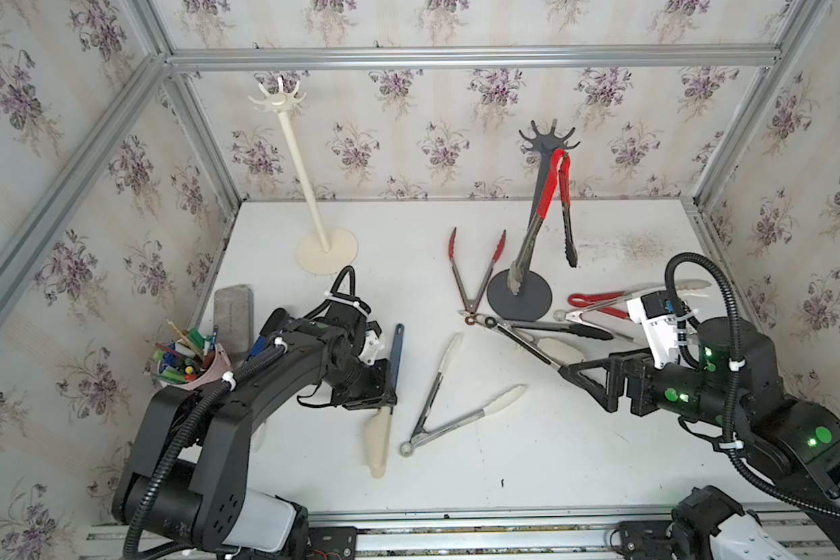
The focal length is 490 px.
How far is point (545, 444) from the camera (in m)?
0.864
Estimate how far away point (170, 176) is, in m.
1.010
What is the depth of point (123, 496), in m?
0.432
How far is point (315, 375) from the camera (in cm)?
61.4
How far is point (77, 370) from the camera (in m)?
0.761
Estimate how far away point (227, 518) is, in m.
0.451
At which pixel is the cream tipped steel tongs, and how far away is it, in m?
(420, 434), 0.848 m
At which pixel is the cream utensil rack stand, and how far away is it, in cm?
(322, 250), 112.1 cm
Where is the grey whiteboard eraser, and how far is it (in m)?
(232, 307), 0.996 m
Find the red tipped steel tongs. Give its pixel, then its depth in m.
(470, 303), 1.025 m
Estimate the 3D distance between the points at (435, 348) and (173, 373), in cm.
45.1
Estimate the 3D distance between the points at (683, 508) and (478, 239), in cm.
65.5
